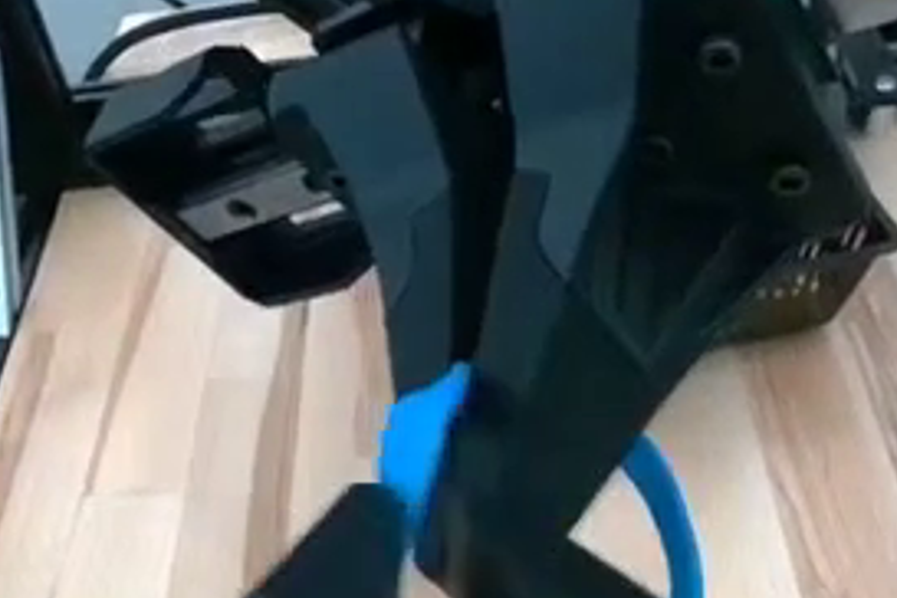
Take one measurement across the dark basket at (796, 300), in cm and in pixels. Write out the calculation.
True size ≈ 6.5 cm
Edges: (757, 341), (883, 215)
Size in pixels = √((883 - 757)² + (341 - 215)²) = 178 px
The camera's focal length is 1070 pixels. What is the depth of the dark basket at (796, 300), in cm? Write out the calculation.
Depth = focal length · true size / size in pixels = 1070 · 6.5 / 178 = 39.1 cm
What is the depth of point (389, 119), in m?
0.15
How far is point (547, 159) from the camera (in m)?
0.13
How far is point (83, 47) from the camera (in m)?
0.69
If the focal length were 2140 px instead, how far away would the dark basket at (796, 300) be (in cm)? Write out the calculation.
Depth = focal length · true size / size in pixels = 2140 · 6.5 / 178 = 78.1 cm
